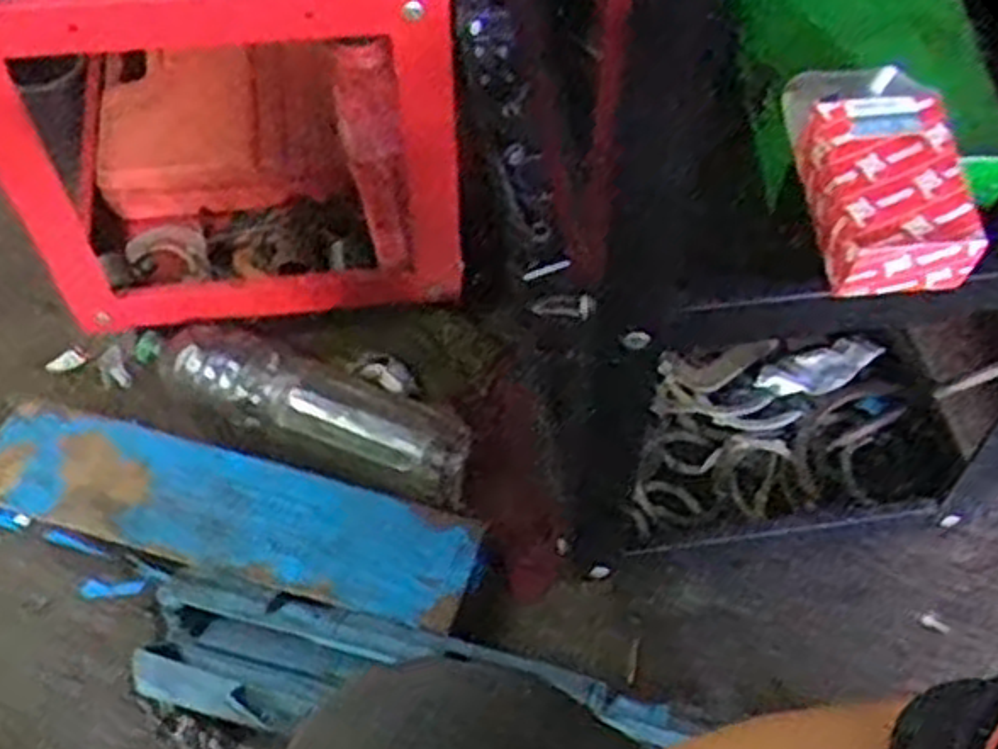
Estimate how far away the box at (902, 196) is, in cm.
69.4
